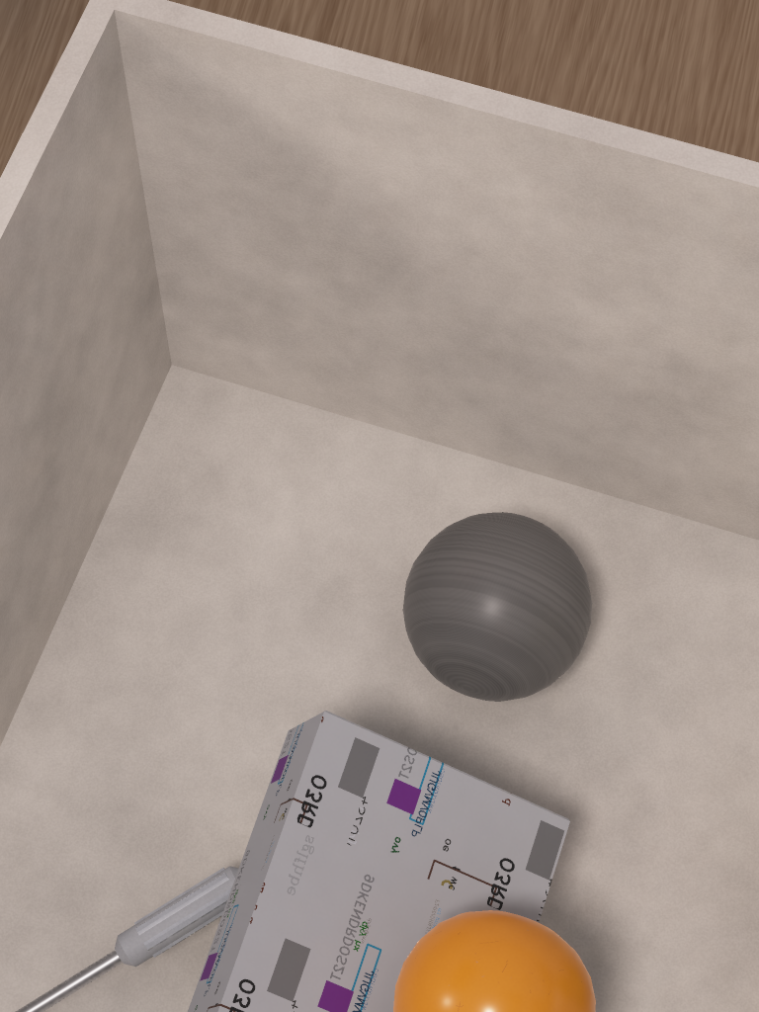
Input: Measure the straight-line distance from the ball @ (497, 606) to the screwdriver @ (152, 934).
(A) 29 centimeters
(B) 16 centimeters
Output: (B) 16 centimeters
Input: In this picture, how far from the camera is the ball @ (497, 606)?
(A) 45 centimeters
(B) 11 centimeters
(C) 90 centimeters
(D) 22 centimeters
Output: (C) 90 centimeters
Input: How far does the camera sit from the screwdriver @ (152, 934)?
(A) 176 centimeters
(B) 45 centimeters
(C) 89 centimeters
Output: (C) 89 centimeters
Input: please estimate depth for point (573, 701)
(A) 227 centimeters
(B) 95 centimeters
(C) 147 centimeters
Output: (B) 95 centimeters
Input: Tell me the distance from the viewpoint to point (456, 845).
(A) 127 centimeters
(B) 57 centimeters
(C) 38 centimeters
(D) 85 centimeters
Output: (D) 85 centimeters
Input: How much farther than point (547, 874) is point (136, 494) from the camera?
(A) 25 centimeters
(B) 14 centimeters
Output: (B) 14 centimeters
Input: What's the distance from my viewpoint to point (19, 135)?
(A) 74 centimeters
(B) 108 centimeters
Output: (B) 108 centimeters
